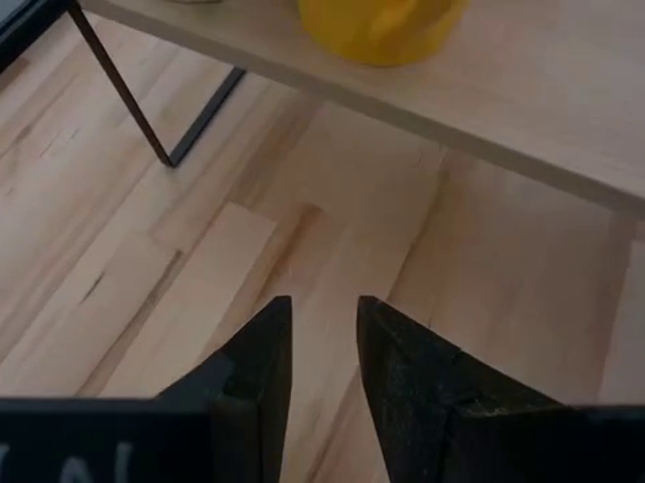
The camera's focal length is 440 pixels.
* **point (x=78, y=183) distance from lens (inches):** 12.8
* **point (x=492, y=31) depth (from camera) (inches):** 8.1
* **more distant: point (x=640, y=180) or point (x=424, y=260):** point (x=424, y=260)
* **sensor-to-point (x=97, y=323) distance (inches):** 11.0
* **point (x=78, y=183) ↔ point (x=424, y=260) distance (inches):** 10.5
